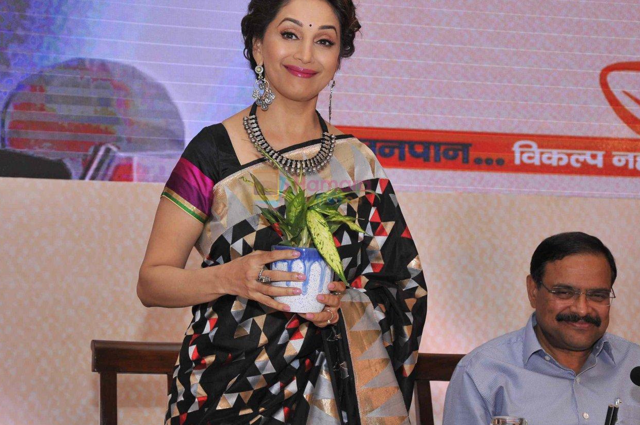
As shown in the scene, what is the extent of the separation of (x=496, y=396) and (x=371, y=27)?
1.54 meters

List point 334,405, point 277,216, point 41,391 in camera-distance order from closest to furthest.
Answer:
1. point 277,216
2. point 334,405
3. point 41,391

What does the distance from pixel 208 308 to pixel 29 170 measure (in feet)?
4.51

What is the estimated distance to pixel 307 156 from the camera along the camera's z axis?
85.5 inches

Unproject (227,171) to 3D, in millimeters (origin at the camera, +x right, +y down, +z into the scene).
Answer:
(-217, -96, 2092)

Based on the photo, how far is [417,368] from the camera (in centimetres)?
279

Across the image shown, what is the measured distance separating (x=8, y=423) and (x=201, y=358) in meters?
1.40

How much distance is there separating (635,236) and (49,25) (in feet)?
7.97

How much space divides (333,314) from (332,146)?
53 cm

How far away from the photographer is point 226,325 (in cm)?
200

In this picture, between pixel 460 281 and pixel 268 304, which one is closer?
pixel 268 304

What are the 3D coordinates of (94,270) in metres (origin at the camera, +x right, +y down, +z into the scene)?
(-0.81, 0.21, 3.19)

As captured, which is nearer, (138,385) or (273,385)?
(273,385)

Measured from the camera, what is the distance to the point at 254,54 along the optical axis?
2.25 m

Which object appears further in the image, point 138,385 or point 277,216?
point 138,385

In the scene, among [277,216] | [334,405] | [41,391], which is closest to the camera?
[277,216]

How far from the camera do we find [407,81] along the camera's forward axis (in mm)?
3477

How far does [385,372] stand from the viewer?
203cm

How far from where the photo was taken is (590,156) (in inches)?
143

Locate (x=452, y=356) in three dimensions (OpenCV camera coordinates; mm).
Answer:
(423, 458, 2846)

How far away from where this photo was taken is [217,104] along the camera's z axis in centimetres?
330

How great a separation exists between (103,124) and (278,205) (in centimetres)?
136

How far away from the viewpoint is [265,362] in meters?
1.97
